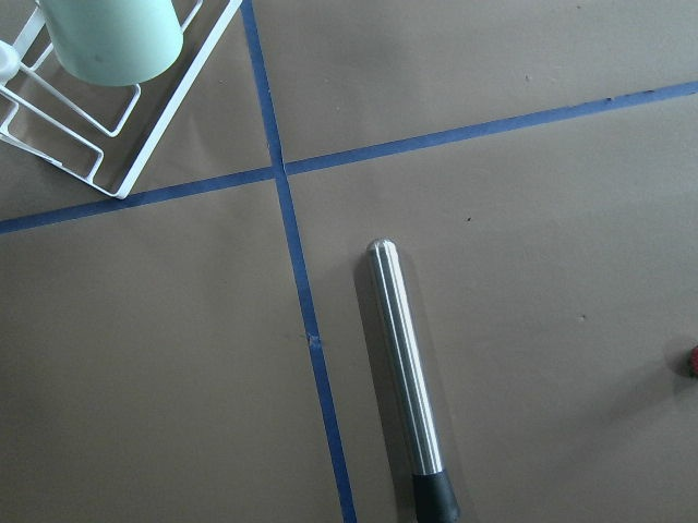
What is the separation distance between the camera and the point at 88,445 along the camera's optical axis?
0.38m

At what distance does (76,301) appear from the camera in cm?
38.5

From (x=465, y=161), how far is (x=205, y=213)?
204 millimetres

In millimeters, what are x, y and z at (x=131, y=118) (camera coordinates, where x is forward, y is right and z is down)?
(390, -168, -113)

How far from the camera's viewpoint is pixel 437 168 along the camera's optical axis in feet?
1.29

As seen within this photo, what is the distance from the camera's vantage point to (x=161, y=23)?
0.962 feet

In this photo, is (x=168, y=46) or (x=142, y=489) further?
(x=142, y=489)

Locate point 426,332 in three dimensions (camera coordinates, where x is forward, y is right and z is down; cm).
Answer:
(38.6, 5.9, 5.2)

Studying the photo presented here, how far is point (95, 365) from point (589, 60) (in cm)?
44.8

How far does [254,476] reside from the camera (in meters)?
0.38

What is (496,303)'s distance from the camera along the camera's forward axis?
0.39 metres

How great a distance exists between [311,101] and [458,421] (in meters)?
0.27

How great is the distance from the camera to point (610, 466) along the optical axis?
15.04 inches

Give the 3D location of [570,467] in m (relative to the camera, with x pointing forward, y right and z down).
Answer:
(0.382, 0.167, 0.154)

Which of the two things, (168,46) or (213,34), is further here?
(213,34)

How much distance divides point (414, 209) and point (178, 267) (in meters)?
0.19

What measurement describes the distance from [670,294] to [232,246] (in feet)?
1.11

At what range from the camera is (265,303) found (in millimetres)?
386

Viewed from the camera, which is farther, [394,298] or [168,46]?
[394,298]

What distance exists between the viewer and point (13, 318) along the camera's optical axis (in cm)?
38.3

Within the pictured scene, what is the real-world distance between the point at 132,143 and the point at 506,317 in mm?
316
